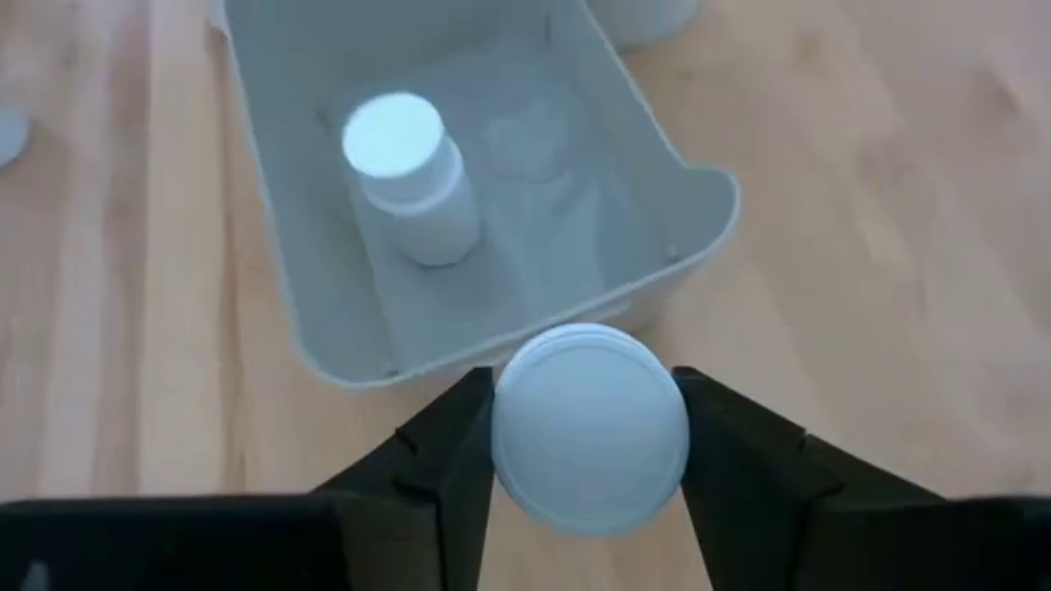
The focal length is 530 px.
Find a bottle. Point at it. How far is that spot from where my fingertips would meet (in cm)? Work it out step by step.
Where the fingertips would meet: pixel (579, 388), depth ≈ 10.9 cm
Bottle: pixel (403, 155), depth ≈ 18.4 cm
Forward = object depth - fingertip depth = 18.4 - 10.9 = 7.5 cm
Right of the fingertips ≈ -5.4 cm
Down from the fingertips ≈ -6.8 cm
Distance = √(forward² + right² + down²) = √(7.5² + (-5.4)² + (-6.8)²) = 11.5 cm
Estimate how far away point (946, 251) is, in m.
0.22
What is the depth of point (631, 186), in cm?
24.6
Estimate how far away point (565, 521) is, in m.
0.09
